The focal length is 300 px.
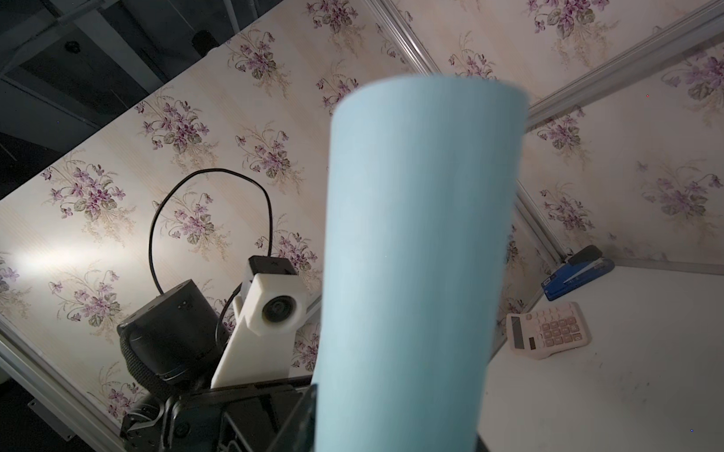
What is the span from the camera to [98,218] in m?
0.63

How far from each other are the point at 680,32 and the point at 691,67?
2.62 inches

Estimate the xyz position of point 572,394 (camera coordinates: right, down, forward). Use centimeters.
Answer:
(37.5, 27.9, 51.2)

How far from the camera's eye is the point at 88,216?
0.62 m

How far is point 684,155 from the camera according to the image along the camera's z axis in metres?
0.47

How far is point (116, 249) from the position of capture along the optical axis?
24.96 inches

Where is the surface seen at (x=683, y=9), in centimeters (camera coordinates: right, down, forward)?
(41.6, -26.1, 37.2)

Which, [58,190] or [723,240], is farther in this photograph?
[58,190]

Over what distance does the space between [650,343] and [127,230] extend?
100.6cm

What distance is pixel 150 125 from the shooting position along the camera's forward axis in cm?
65.1

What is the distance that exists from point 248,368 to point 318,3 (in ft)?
2.63

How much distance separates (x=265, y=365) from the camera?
19.6 cm

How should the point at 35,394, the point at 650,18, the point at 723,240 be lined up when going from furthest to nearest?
the point at 35,394 → the point at 723,240 → the point at 650,18

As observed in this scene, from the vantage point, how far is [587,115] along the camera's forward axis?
0.55 m

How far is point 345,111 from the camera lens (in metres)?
0.06

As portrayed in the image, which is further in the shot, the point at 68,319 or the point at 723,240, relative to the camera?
the point at 68,319

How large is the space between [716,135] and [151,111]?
1006mm

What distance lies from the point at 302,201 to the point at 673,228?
0.76 m

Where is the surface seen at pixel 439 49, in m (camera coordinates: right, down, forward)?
(0.191, -0.400, 0.721)

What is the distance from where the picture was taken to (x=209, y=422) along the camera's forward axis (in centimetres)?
18.7

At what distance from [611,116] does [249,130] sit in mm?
728

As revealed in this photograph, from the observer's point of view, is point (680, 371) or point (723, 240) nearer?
point (680, 371)

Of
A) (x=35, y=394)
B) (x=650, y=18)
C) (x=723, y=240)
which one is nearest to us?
(x=650, y=18)
